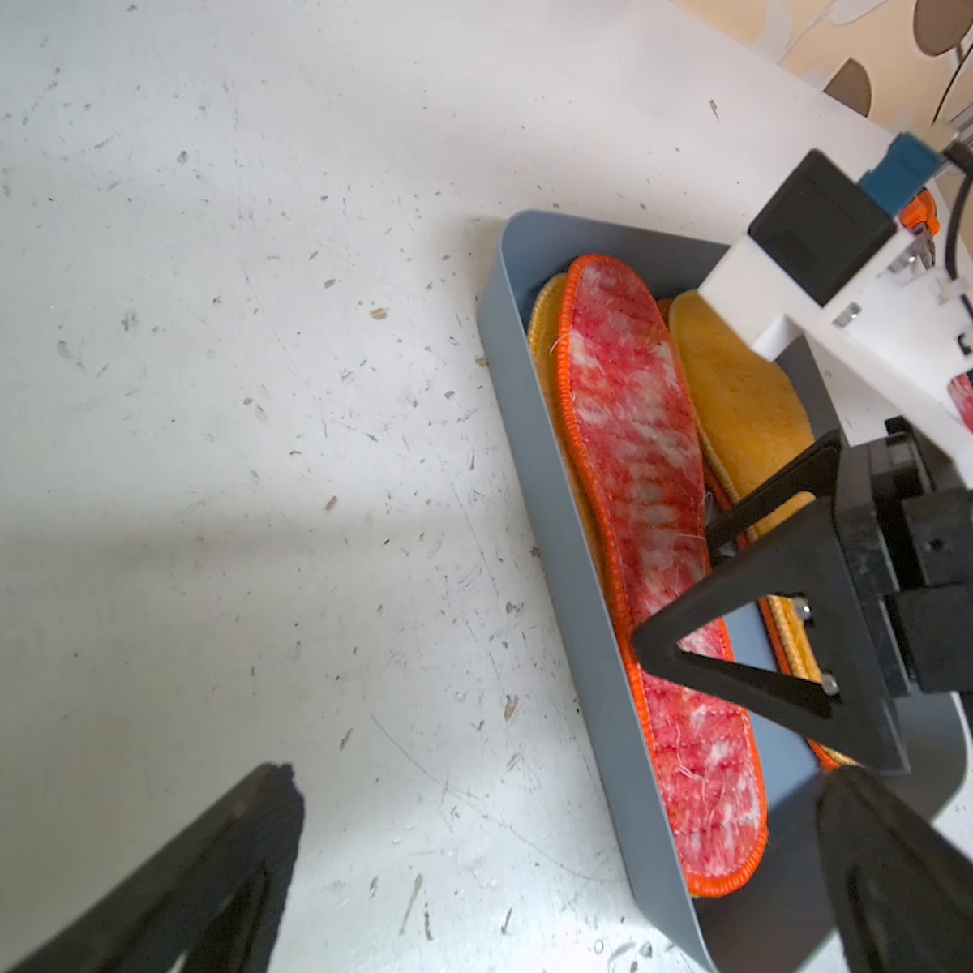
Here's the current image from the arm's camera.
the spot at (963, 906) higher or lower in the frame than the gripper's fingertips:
lower
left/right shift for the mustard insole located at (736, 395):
3.5 inches to the right
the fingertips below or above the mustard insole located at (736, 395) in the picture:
below
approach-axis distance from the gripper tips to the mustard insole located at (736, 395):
8.1 inches
